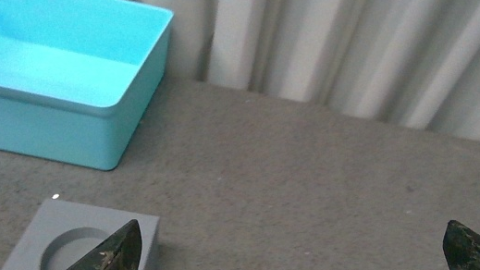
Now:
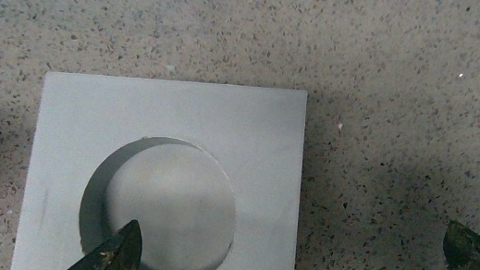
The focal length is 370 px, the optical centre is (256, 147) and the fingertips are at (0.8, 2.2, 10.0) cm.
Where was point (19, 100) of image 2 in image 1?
out of view
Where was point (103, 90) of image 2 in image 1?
[69, 207]
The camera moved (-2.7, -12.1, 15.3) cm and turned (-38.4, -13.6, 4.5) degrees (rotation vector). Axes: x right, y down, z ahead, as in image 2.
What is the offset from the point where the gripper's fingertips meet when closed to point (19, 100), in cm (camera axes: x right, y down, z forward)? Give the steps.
Match in image 1: out of view, so can't triangulate
Depth ≈ 20.6 cm
Right of the camera = (x − centre x) × depth ÷ focal length = (19 − 256) × 20.6 ÷ 370 = -13.2 cm
Down from the camera = (y − centre y) × depth ÷ focal length = (100 − 147) × 20.6 ÷ 370 = -2.6 cm
From the fingertips = (right, down, depth) − fingertips = (-13.2, -2.6, 20.6) − (0.8, 2.2, 10.0) = (-14.0, -4.8, 10.6) cm
Between the fingers? no
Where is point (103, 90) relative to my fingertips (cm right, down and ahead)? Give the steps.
Match in image 1: (69, 207)
Lens distortion: small
Corrected for the turn = (69, 207) rotated by (38.4, 13.6, -4.5) degrees = (152, -42)
Disparity in y = -42 − 90 = -132 px
Pixels from centre = -42 − 147 = -189 px
Depth = (focal length × move down − pixels from centre × move ahead) ÷ disparity = (370 × (-12.1) − (-189) × 15.3) ÷ (-132) = (-4477 − (-2891.7)) ÷ (-132) = -1585.3 ÷ (-132) = 12.0 cm
Right of the camera = (x − centre x) × depth ÷ focal length = (103 − 256) × 12.0 ÷ 370 = -5.0 cm
Down from the camera = (y − centre y) × depth ÷ focal length = (90 − 147) × 12.0 ÷ 370 = -1.8 cm
From the fingertips = (right, down, depth) − fingertips = (-5.0, -1.8, 12.0) − (0.8, 2.2, 10.0) = (-5.8, -4.0, 2.0) cm
Between the fingers? no
